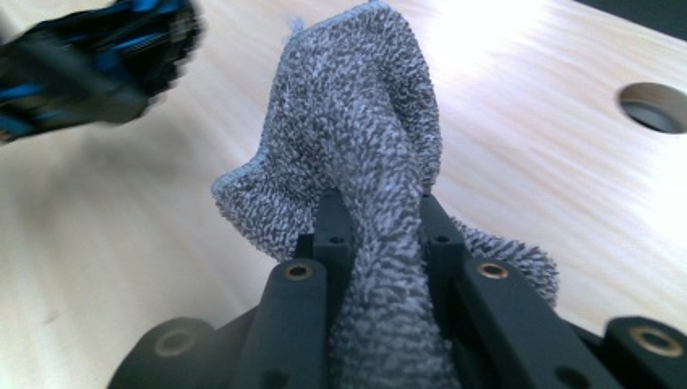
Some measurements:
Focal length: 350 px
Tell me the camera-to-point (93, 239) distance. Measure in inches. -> ~8 inches
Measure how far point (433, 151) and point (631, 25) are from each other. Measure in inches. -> ~11 inches
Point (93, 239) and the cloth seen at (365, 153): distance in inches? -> ~8 inches
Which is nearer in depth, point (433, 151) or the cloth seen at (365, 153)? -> The cloth seen at (365, 153)
